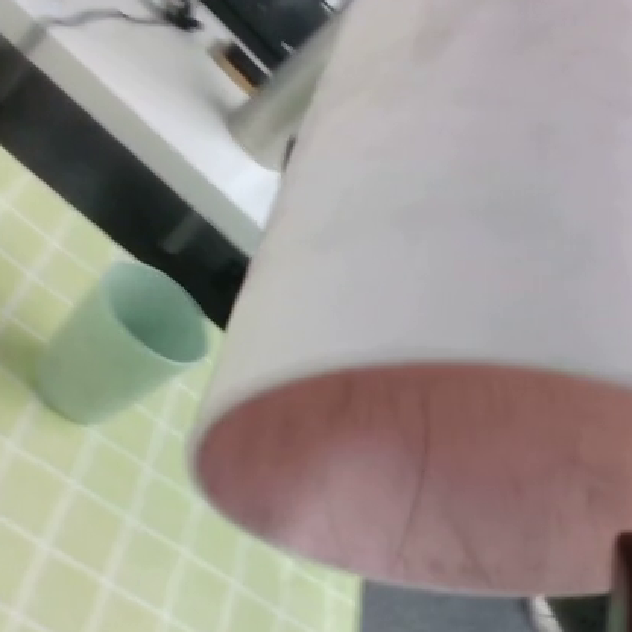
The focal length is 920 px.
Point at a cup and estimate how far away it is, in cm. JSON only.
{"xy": [139, 319], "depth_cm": 61.1}
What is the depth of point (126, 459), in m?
0.620
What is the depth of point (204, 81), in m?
0.911
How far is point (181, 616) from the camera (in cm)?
57.6
